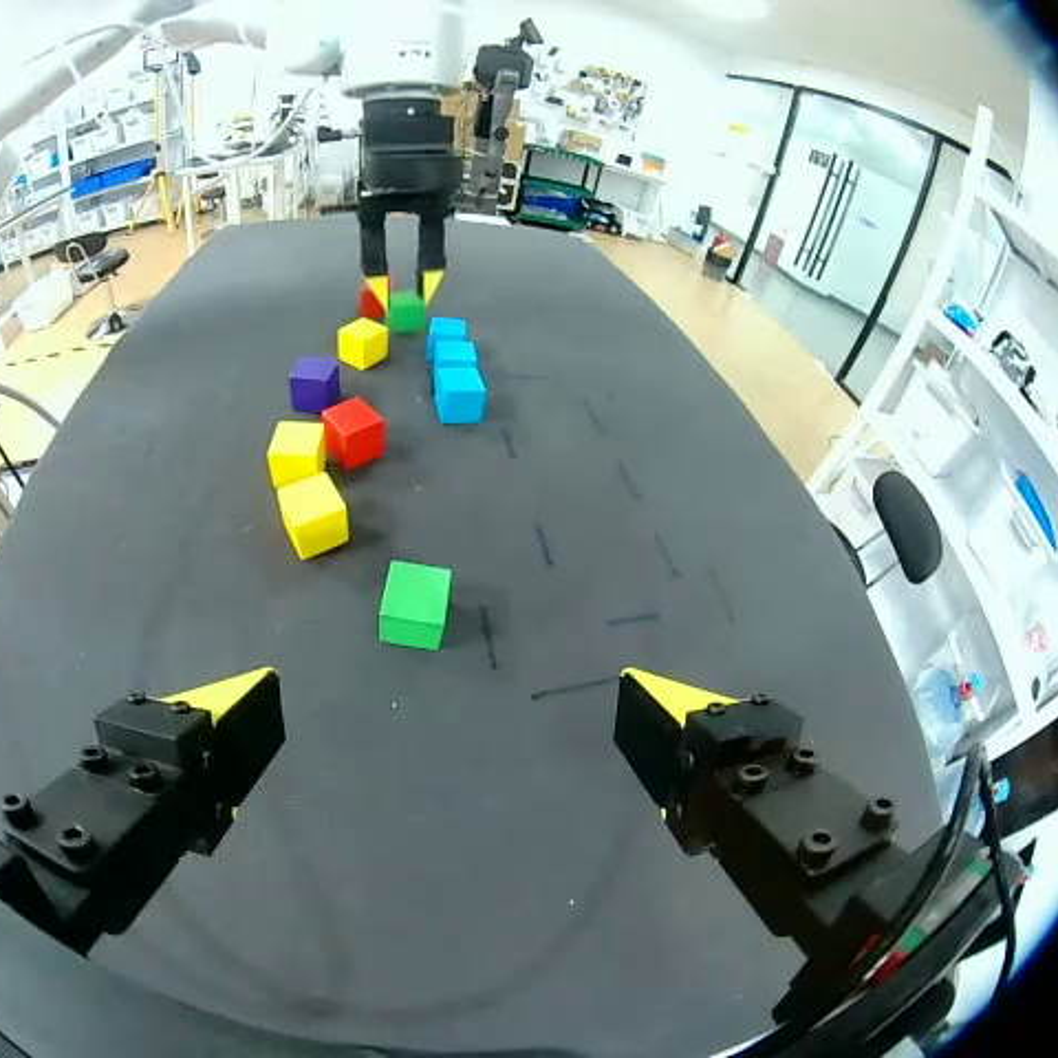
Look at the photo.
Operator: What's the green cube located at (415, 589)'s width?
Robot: 1.2 inches
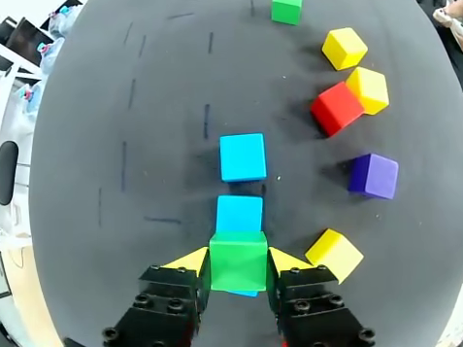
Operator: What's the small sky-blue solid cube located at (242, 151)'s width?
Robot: 1.2 inches
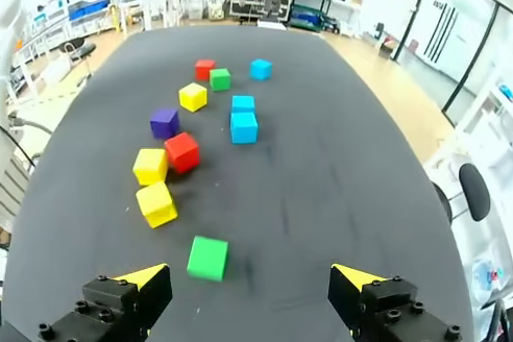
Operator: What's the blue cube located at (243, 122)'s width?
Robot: 1.3 inches
